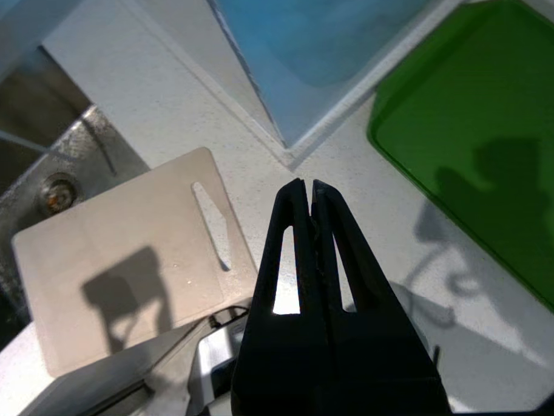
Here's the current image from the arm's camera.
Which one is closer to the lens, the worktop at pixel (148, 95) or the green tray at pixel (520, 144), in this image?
green tray
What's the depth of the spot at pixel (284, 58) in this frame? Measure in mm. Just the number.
356
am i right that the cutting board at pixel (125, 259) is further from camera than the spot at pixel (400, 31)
yes
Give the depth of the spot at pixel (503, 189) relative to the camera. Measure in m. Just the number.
0.553
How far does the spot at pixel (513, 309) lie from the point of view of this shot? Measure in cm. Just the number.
52.2
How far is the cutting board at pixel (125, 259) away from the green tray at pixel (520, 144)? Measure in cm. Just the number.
63.5
